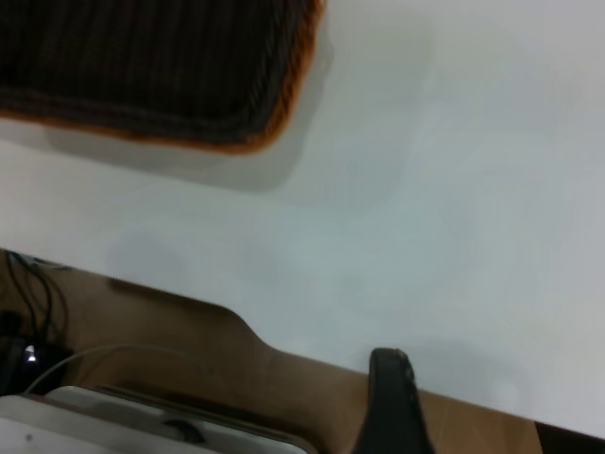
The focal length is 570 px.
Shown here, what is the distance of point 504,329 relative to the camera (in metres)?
0.499

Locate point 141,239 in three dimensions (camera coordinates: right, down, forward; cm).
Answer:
(-14.4, 0.7, 53.3)

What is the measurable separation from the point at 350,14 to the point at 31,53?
0.305m

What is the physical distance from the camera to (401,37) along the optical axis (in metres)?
0.540

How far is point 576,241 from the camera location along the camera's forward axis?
50.5 cm

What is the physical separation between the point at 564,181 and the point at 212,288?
328 mm

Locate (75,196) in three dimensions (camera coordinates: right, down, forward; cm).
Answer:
(-20.8, -3.3, 54.3)

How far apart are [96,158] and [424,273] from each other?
1.059ft

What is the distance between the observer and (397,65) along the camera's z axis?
1.761 feet

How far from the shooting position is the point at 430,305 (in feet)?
1.665

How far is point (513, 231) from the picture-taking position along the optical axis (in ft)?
1.672

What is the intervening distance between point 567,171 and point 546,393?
194 millimetres

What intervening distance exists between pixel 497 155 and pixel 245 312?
267mm

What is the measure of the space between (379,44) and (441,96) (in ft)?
0.250

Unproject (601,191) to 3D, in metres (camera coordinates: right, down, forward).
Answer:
(0.267, -0.035, 0.509)

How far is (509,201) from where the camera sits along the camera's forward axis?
51.3cm

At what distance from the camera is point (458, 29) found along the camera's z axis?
0.538 meters

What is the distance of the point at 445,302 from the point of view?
1.662ft
